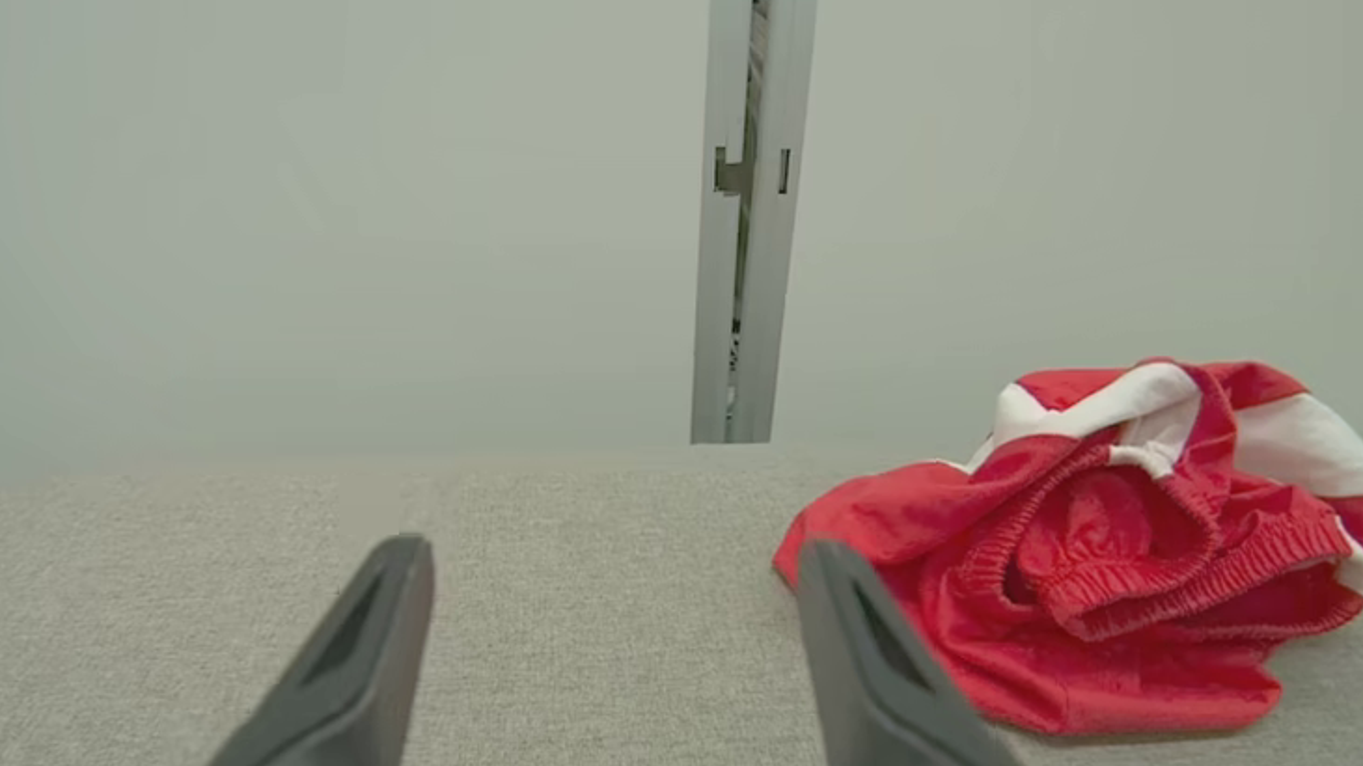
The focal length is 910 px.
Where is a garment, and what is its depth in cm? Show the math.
Location: (1170, 524)
Edge pixels: (994, 423), (1271, 708)
Apparent size = sqrt((1271 - 994)^2 + (708 - 423)^2) = 397 px
True size: about 13.1 cm
Distance = focal length * true size / apparent size = 910 * 13.1 / 397 = 30.0 cm
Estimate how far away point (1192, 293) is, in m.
0.806
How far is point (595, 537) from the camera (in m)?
0.417
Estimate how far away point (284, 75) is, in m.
0.699
